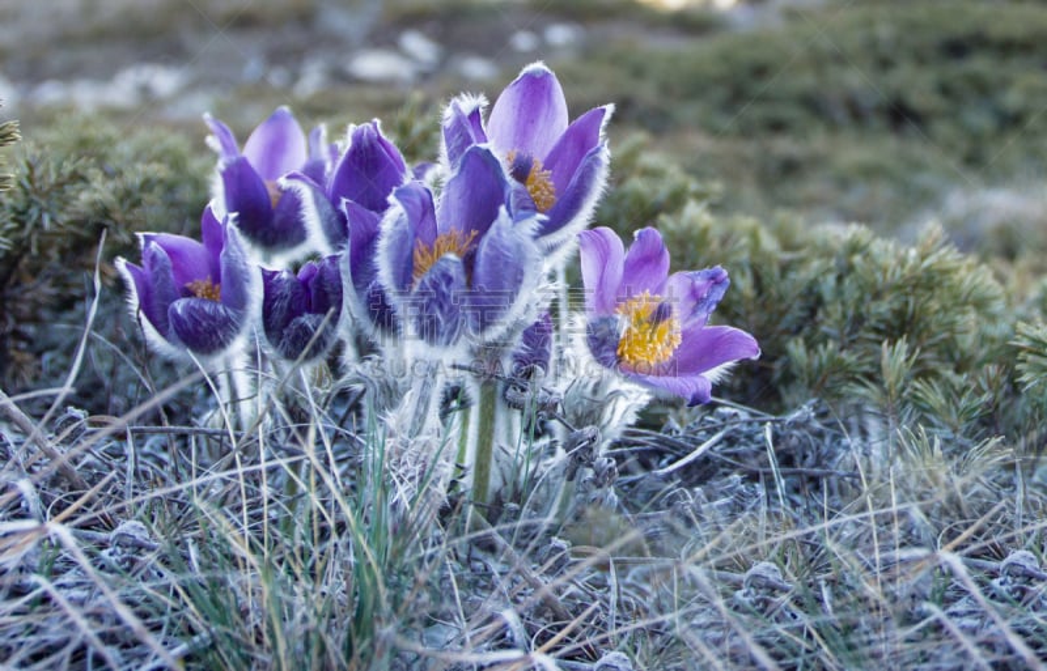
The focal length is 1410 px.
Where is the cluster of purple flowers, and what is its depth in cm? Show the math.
Pixel: (427, 251)
Edges: (144, 236), (725, 272)
Size in the image = √((725 − 144)² + (272 − 236)²) = 582 px
Real size ≈ 17.8 cm
Depth = focal length × real size ÷ size in the image = 1410 × 17.8 ÷ 582 = 43.1 cm
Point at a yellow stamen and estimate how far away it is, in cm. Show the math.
Pixel: (647, 332)
Edges: (643, 293), (649, 366)
Size in the image = √((649 − 643)² + (366 − 293)²) = 73 px
Real size ≈ 2.3 cm
Depth = focal length × real size ÷ size in the image = 1410 × 2.3 ÷ 73 = 44.4 cm
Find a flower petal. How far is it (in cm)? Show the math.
Pixel: (405, 234)
Edges: (390, 287), (419, 183)
Size in the image = √((419 − 390)² + (287 − 183)²) = 108 px
Real size ≈ 3.0 cm
Depth = focal length × real size ÷ size in the image = 1410 × 3.0 ÷ 108 = 39.2 cm
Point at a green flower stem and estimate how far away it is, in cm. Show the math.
Pixel: (484, 440)
Edges: (479, 502), (490, 378)
Size in the image = √((490 − 479)² + (502 − 378)²) = 124 px
Real size ≈ 3.9 cm
Depth = focal length × real size ÷ size in the image = 1410 × 3.9 ÷ 124 = 44.3 cm
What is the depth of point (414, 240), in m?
0.40
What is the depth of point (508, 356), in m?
0.42
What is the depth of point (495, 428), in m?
0.44
